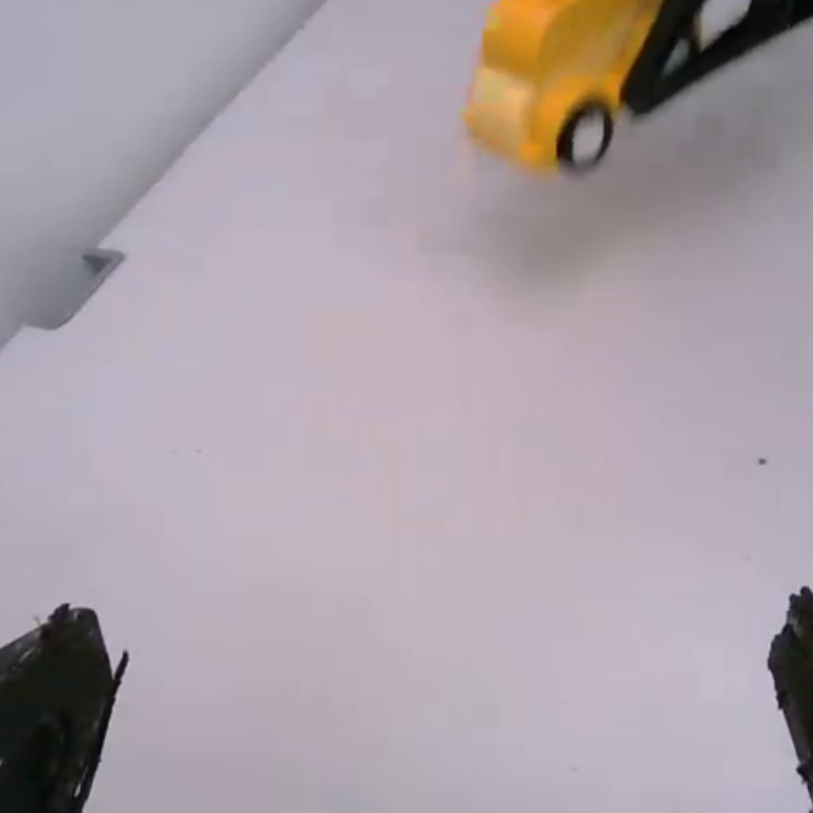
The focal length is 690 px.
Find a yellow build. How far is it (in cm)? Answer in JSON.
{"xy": [565, 34], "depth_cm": 24.3}
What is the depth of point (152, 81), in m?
0.481
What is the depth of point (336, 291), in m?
0.357
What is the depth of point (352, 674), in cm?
23.6
